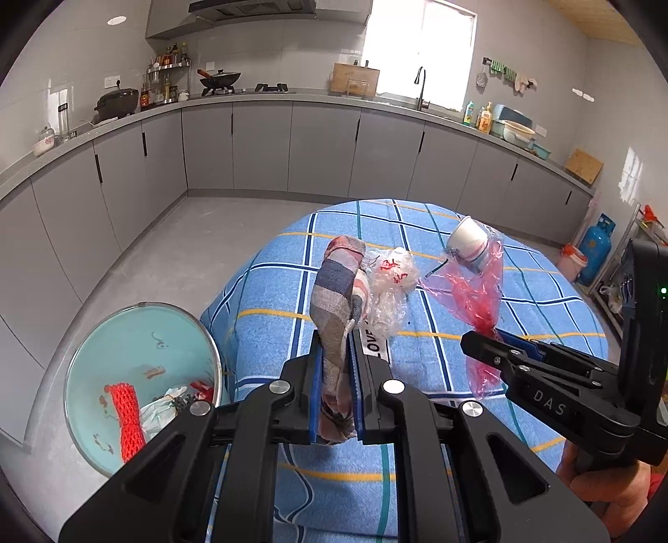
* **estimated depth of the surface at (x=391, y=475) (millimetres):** 146
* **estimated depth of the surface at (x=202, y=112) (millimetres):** 1322
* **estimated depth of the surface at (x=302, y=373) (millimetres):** 87
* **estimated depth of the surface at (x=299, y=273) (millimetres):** 319
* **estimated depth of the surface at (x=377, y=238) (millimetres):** 410
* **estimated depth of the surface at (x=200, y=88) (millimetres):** 1590
